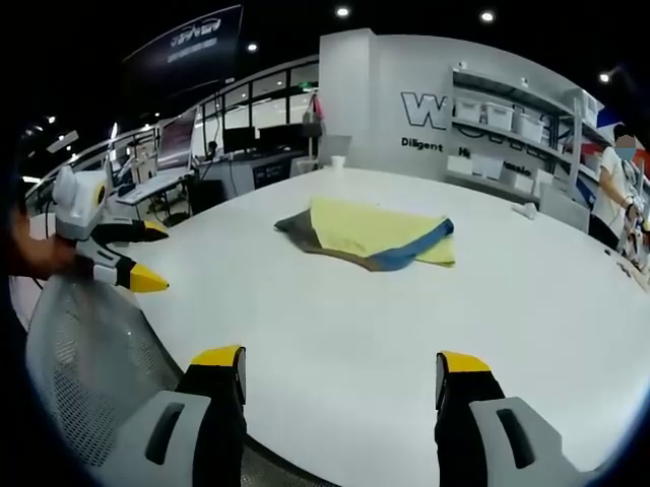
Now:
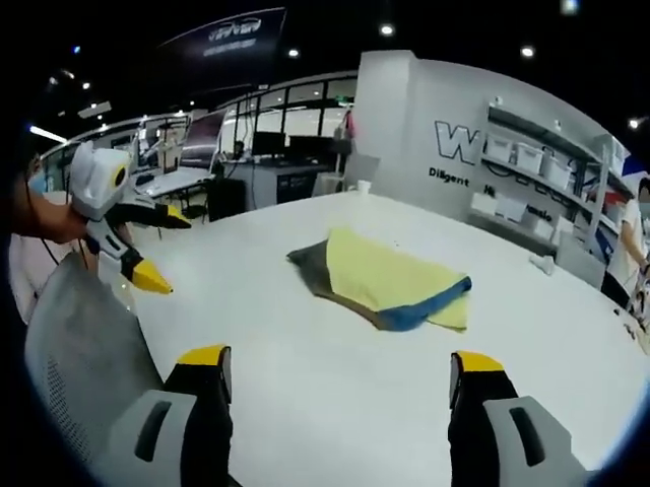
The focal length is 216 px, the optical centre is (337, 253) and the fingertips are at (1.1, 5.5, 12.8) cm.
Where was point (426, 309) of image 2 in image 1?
[412, 250]
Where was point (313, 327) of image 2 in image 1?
[308, 278]
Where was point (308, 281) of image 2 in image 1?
[297, 242]
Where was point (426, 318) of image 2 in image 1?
[413, 257]
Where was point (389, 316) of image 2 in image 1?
[378, 259]
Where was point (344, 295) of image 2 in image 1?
[333, 248]
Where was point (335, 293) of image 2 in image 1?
[324, 248]
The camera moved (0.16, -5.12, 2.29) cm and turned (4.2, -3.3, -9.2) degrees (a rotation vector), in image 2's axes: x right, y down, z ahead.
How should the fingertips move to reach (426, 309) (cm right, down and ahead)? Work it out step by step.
In image 1: (412, 250)
Lens distortion: too large to triangulate
Estimated depth: about 33.3 cm
Right of the camera: about 14.9 cm
Down from the camera: about 9.5 cm
Offset = (right, down, depth) - fingertips = (14.9, 9.5, 33.3) - (1.1, 5.5, 12.8) = (13.8, 4.0, 20.5) cm
Between the fingers? no
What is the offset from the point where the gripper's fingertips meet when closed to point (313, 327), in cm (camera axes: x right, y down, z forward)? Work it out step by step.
In image 1: (308, 278)
Lens distortion: too large to triangulate
Estimated depth: about 29.1 cm
Right of the camera: about -3.5 cm
Down from the camera: about 10.4 cm
Offset = (right, down, depth) - fingertips = (-3.5, 10.4, 29.1) - (1.1, 5.5, 12.8) = (-4.6, 4.9, 16.3) cm
Between the fingers? no
